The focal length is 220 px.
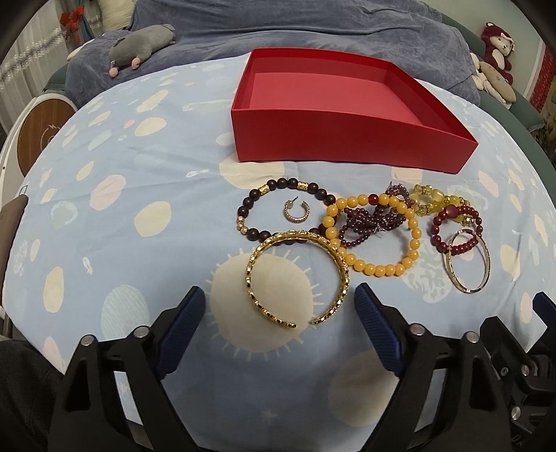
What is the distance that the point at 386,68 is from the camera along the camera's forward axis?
0.270 metres

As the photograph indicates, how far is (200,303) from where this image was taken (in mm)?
107

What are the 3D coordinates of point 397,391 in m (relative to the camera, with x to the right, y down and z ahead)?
(0.035, 0.048, 0.041)

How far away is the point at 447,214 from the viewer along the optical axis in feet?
0.449

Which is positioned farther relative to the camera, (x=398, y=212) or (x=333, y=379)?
(x=398, y=212)

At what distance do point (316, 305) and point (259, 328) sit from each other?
35mm

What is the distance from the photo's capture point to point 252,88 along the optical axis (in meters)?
0.258

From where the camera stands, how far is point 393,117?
0.750ft

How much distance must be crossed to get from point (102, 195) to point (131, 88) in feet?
1.182

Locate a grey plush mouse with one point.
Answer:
[141,43]

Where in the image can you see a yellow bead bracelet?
(411, 244)

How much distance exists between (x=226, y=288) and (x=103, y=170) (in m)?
0.205

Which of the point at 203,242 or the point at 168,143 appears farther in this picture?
the point at 168,143

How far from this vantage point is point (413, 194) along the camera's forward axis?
0.497 feet

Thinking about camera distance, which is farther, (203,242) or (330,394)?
(203,242)

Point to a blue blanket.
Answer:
(295, 27)

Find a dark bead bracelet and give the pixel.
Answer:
(278, 184)

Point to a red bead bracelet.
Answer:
(452, 212)

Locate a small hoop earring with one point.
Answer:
(296, 212)

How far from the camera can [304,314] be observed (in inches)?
4.51

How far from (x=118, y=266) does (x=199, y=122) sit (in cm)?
17.4

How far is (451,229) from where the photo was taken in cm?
14.4

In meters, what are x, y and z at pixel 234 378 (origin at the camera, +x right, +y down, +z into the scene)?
(-0.024, 0.083, 0.095)
